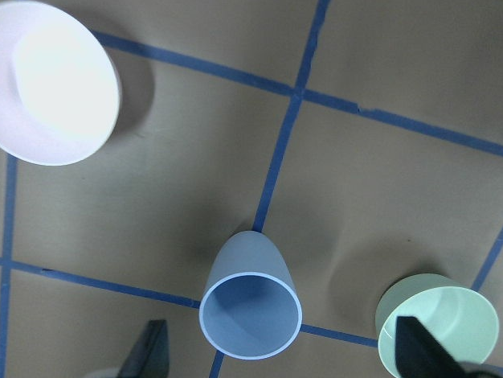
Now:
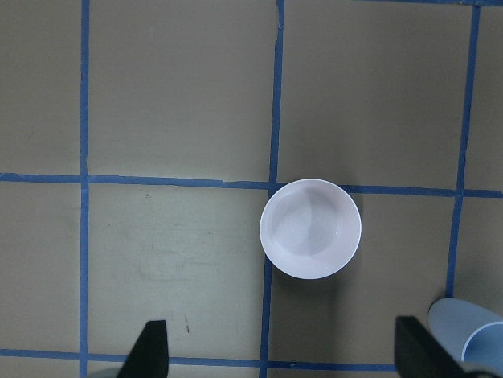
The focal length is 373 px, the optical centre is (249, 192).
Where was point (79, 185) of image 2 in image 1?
out of view
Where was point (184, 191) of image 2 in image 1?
out of view
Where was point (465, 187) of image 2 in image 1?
[308, 87]
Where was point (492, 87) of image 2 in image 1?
out of view
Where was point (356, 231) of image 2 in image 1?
[113, 109]
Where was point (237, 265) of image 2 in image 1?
out of view
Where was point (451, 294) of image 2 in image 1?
[260, 229]
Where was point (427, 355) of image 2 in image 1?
on the gripper
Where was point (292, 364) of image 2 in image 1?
[41, 273]
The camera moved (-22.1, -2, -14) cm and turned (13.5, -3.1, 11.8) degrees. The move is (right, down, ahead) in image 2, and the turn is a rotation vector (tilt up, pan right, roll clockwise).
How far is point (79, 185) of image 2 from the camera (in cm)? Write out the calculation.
Same point in image 1: out of view, so can't triangulate
Depth ≈ 47.8 cm
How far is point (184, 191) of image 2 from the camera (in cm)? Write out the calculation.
Same point in image 1: out of view, so can't triangulate
Depth ≈ 47.9 cm
